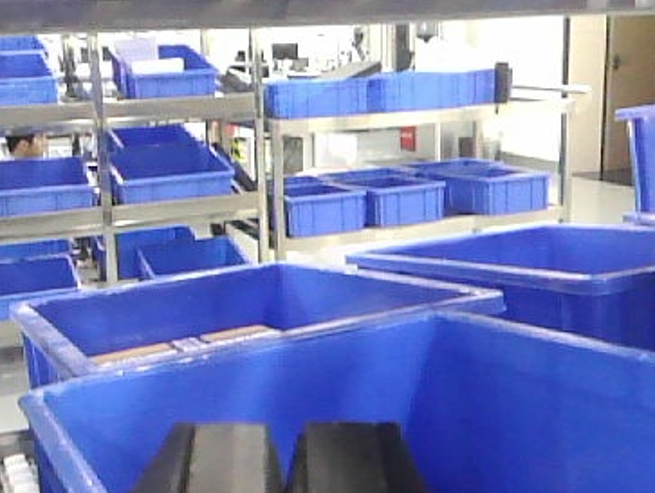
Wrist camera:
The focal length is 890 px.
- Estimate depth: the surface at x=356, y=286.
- ~92.8 centimeters
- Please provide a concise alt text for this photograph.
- A gripper is positioned at an open plastic container, with metal shelves holding more containers in the background.
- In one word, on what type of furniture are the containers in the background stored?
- Shelves
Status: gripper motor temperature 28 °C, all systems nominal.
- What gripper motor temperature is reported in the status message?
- 28 °C
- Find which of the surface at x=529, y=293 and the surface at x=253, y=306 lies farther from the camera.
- The surface at x=253, y=306
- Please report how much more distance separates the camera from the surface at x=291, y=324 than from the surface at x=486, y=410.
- ~42.9 centimeters
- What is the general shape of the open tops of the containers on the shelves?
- Roughly rectangular
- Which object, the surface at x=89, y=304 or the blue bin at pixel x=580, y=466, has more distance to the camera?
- The surface at x=89, y=304
